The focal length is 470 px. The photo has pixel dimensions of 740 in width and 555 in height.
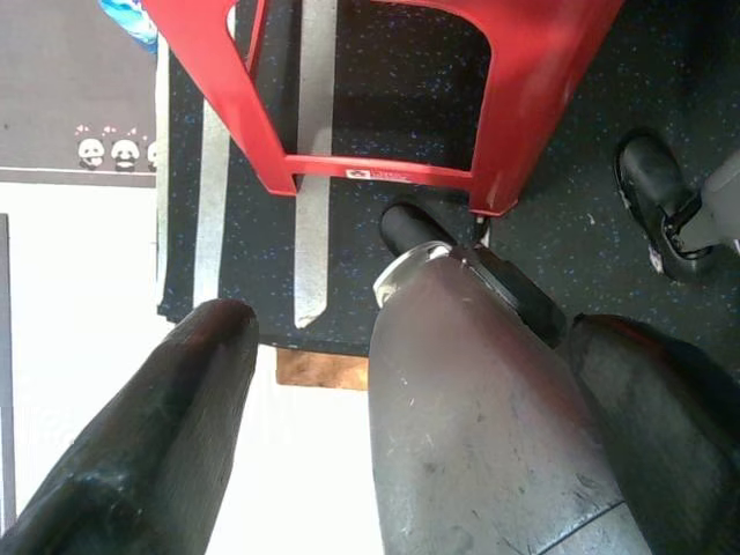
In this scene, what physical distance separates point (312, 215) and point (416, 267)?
385 mm

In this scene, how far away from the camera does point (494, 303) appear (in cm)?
16.6

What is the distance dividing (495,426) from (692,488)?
1.74 inches

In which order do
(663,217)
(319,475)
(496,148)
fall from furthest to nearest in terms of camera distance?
(319,475) > (663,217) > (496,148)

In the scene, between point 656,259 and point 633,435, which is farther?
point 656,259

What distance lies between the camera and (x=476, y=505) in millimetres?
95

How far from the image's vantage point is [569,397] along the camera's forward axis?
10.4cm

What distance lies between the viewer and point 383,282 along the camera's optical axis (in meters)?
0.292

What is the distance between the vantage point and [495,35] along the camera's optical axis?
0.247 metres

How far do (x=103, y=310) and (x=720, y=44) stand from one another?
965mm

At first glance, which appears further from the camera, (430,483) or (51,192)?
(51,192)

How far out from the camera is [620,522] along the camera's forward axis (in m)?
0.080

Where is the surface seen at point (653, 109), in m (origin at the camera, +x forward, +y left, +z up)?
(0.573, -0.360, 0.219)

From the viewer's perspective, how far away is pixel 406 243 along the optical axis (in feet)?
1.872

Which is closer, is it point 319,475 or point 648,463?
point 648,463

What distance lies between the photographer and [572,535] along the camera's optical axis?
81mm

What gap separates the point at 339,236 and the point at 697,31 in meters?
0.518

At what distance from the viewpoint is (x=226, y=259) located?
0.634 meters

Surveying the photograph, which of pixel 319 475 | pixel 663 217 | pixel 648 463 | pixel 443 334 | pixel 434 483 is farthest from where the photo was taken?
pixel 319 475

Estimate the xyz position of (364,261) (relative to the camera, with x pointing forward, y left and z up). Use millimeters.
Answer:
(620, 7, 26)

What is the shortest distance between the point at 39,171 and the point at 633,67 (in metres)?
0.889

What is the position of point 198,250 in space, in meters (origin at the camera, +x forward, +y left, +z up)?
(0.636, 0.236, 0.043)

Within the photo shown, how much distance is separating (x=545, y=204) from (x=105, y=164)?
66.6cm
